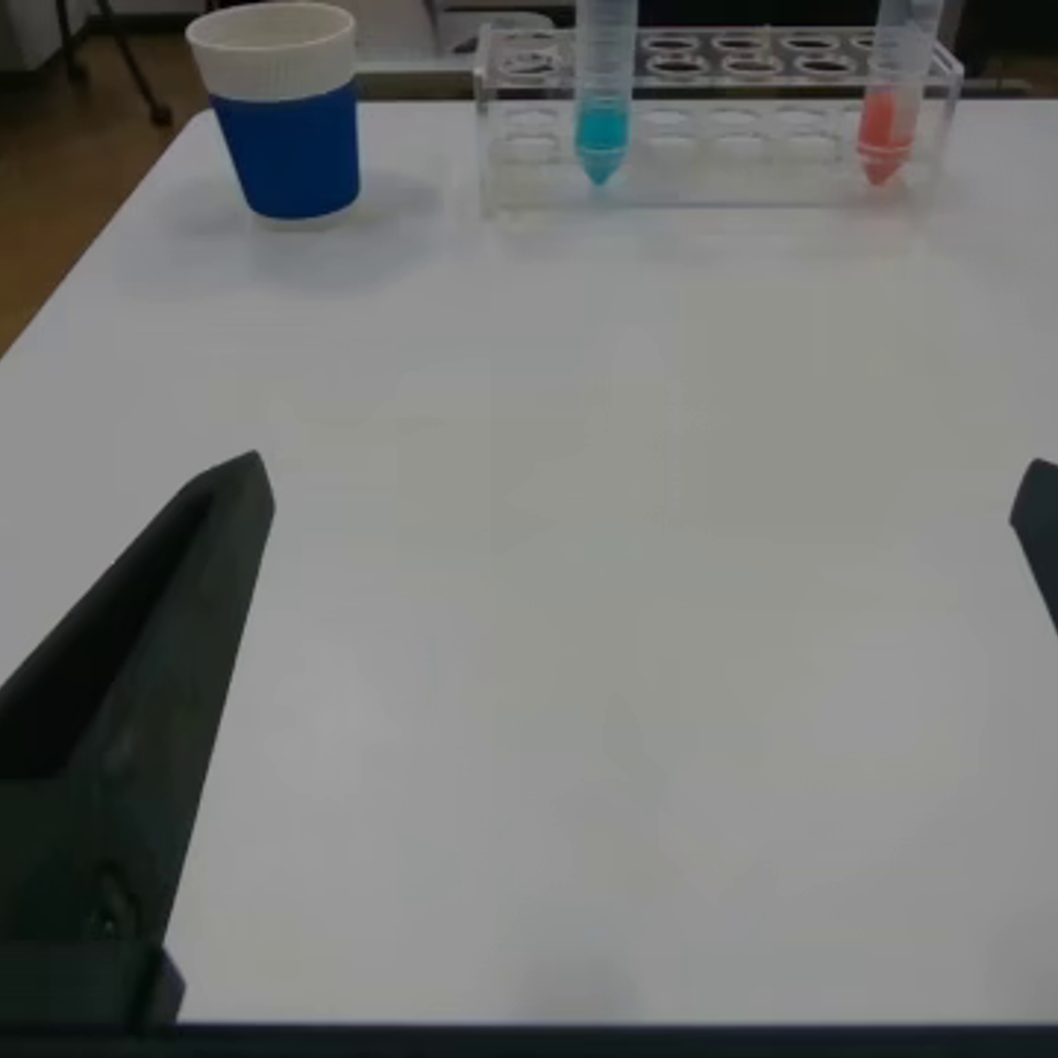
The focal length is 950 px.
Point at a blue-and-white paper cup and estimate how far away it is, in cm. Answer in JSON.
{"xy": [274, 86], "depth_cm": 42.6}
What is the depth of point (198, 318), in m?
0.423
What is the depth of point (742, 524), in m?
0.327
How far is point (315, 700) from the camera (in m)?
0.274
